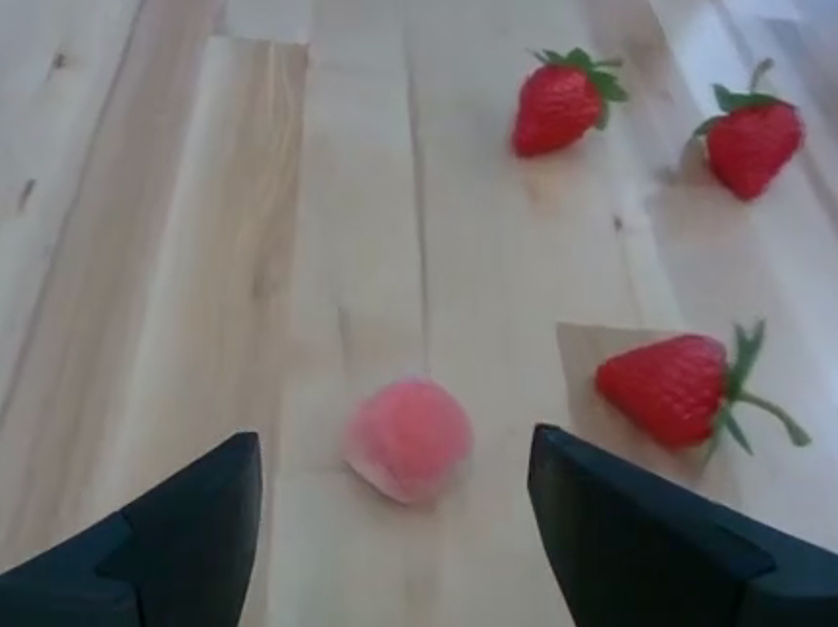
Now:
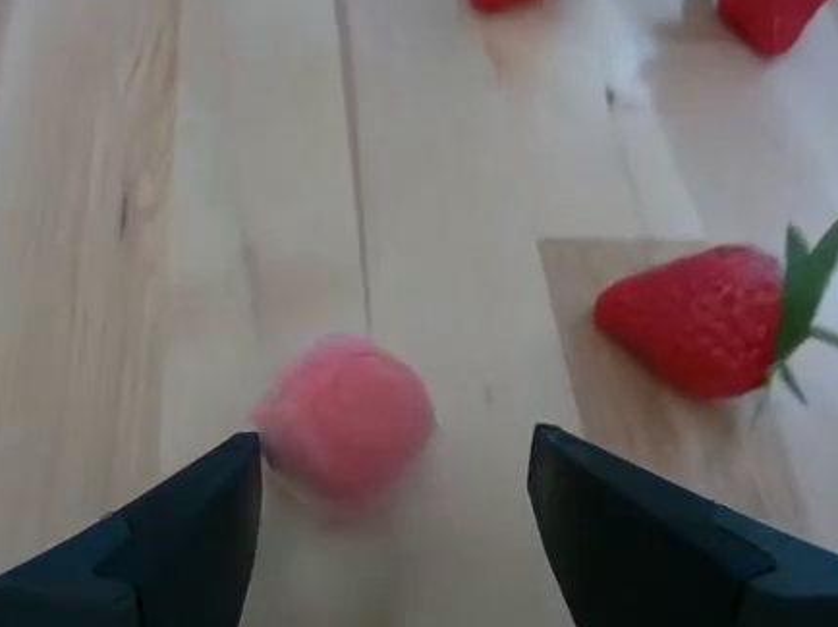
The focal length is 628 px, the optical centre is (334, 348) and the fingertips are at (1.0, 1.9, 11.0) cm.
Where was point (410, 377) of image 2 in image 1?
[458, 408]
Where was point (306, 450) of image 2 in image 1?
[379, 453]
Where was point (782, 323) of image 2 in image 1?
[723, 390]
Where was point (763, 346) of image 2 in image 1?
[709, 405]
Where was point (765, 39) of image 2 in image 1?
[742, 187]
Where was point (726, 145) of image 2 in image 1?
[708, 263]
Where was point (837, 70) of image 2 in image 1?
[803, 210]
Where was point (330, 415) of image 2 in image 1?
[397, 429]
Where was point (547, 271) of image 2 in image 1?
[561, 346]
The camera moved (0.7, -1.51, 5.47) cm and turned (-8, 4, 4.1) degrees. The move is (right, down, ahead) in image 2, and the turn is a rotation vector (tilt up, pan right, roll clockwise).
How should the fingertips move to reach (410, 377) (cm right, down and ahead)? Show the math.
In image 1: (458, 408)
Lens distortion: small
Without the rotation = (458, 408) rotated by (8, -4, -4.1) degrees = (413, 313)
Disparity in y = 313 - 377 = -64 px
Pixels from centre = 313 - 348 = -35 px
Depth = (focal length × move down - pixels from centre × move ahead) / disparity = (628 × (-1.51) - (-35) × 5.47) / (-64) = (-948.28 - (-191.45)) / (-64) = -756.83 / (-64) = 11.8 cm
Right of the camera = (x - centre x) × depth / focal length = (410 - 334) × 11.8 / 628 = 1.4 cm
Down from the camera = (y - centre y) × depth / focal length = (377 - 348) × 11.8 / 628 = 0.5 cm
Offset = (right, down, depth) - fingertips = (1.4, 0.5, 11.8) - (1.0, 1.9, 11.0) = (0.4, -1.4, 0.8) cm
Is that point where the fingertips would close? maybe
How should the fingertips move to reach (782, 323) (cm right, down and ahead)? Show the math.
In image 1: (723, 390)
Lens distortion: small
Without the rotation = (723, 390) rotated by (8, -4, -4.1) degrees = (665, 277)
Disparity in x = 665 - 782 = -117 px
Pixels from centre = 665 - 334 = 331 px
Depth = (focal length × move right - pixels from centre × move ahead) / disparity = (628 × 0.7 - 331 × 5.47) / (-117) = (439.6 - 1810.57) / (-117) = -1370.97 / (-117) = 11.7 cm
Right of the camera ≈ 8.5 cm
Down from the camera ≈ -0.5 cm
Offset = (right, down, depth) - fingertips = (8.5, -0.5, 11.7) - (1.0, 1.9, 11.0) = (7.5, -2.4, 0.7) cm
Is that point where the fingertips would close? no
